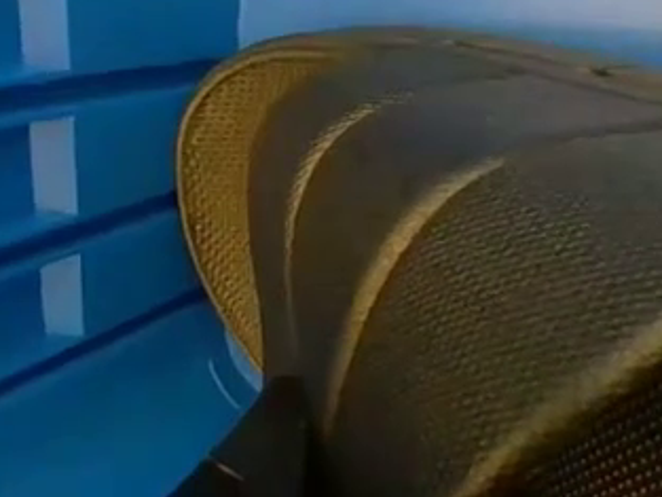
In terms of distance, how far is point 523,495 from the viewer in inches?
2.49

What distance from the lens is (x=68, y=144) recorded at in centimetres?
13.0

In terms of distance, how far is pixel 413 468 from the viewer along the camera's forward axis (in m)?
0.068

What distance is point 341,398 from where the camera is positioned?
8.2cm

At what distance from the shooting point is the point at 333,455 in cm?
8.1

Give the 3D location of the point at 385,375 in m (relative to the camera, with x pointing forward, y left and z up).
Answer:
(0.077, -0.006, -0.014)

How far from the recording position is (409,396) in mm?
73

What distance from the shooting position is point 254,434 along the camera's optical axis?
7.9cm

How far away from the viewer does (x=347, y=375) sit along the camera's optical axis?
0.082 meters

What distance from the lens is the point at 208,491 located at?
0.212 feet
